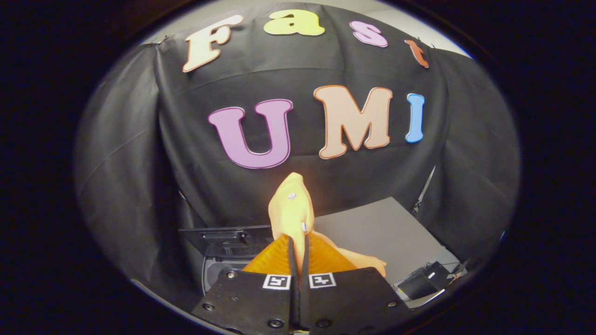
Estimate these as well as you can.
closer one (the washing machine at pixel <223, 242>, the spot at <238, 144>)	the washing machine at pixel <223, 242>
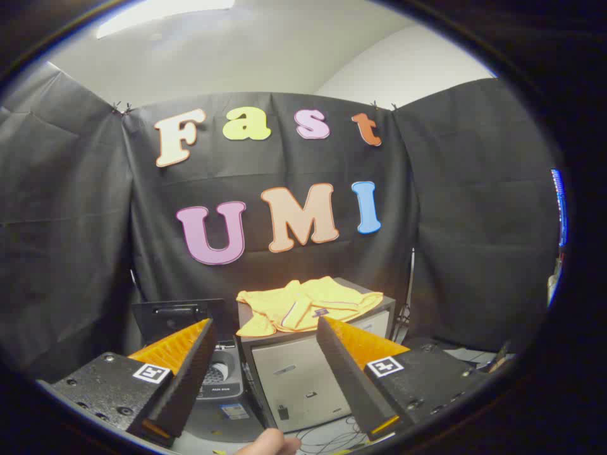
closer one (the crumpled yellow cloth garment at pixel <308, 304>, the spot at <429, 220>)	the crumpled yellow cloth garment at pixel <308, 304>
